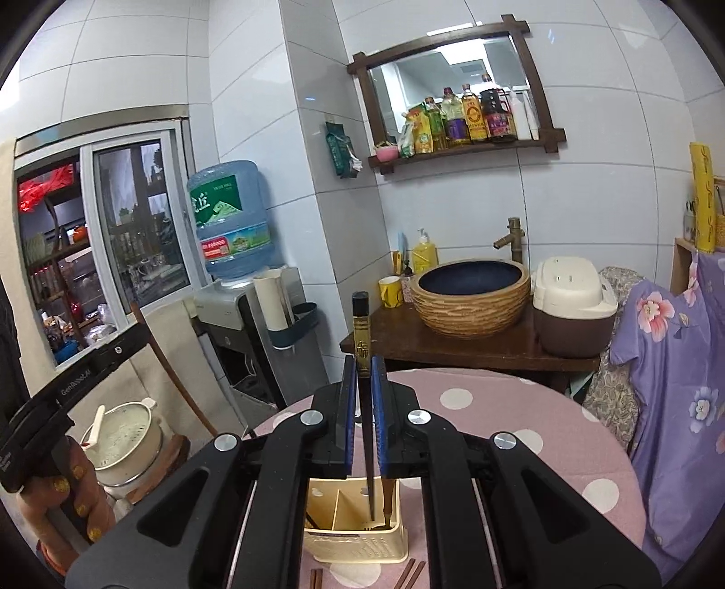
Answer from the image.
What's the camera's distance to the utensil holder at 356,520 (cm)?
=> approximately 27.3cm
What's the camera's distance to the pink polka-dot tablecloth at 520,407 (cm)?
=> approximately 45.8cm
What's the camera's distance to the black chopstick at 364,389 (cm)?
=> approximately 12.0cm
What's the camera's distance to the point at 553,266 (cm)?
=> approximately 61.4cm
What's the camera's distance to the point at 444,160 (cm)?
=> approximately 94.9cm
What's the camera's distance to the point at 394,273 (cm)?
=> approximately 118.5cm
